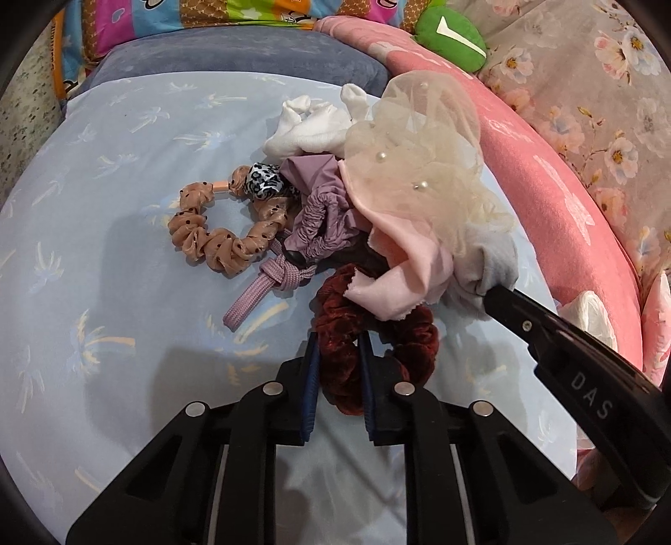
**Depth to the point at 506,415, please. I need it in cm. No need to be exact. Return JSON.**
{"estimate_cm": 15}

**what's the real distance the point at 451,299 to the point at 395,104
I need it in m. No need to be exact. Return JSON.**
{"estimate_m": 0.14}

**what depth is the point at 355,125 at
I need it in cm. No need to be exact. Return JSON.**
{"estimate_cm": 12}

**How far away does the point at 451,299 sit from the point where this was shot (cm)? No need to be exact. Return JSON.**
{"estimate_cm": 18}

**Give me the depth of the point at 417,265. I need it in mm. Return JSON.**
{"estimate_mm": 102}

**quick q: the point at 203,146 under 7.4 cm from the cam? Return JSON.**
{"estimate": false}

